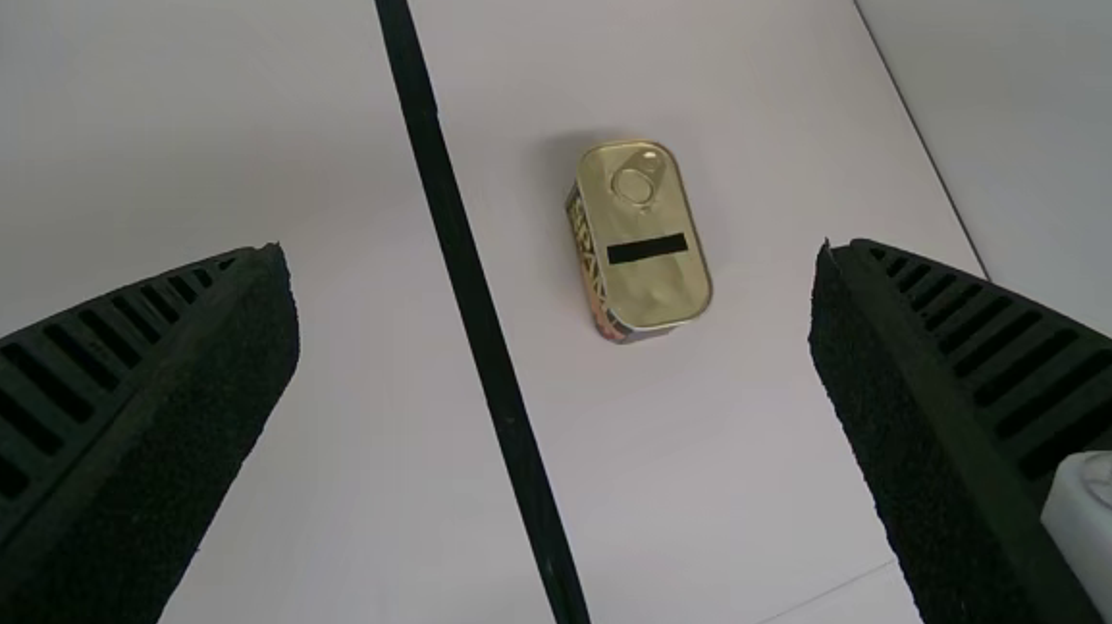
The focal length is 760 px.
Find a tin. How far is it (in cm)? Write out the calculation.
Location: (640, 237)
Edges: (612, 142), (660, 334)
Size in the image = sqrt((660 - 612)**2 + (334 - 142)**2) = 198 px
Actual size ~ 10.4 cm
Distance = focal length * actual size / size in the image = 760 * 10.4 / 198 = 39.9 cm
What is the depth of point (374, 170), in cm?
41.8
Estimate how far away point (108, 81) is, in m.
0.405
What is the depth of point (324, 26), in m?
0.442
